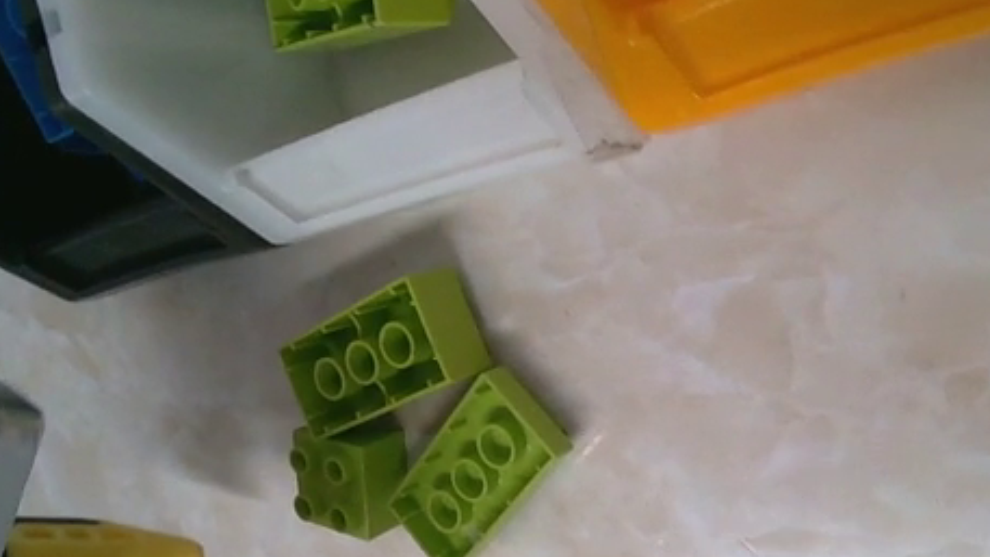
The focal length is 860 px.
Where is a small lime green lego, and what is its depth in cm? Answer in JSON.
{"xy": [349, 473], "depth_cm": 26.1}
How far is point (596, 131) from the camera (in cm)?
17.4
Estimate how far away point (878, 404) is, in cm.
19.3
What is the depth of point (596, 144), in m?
0.180
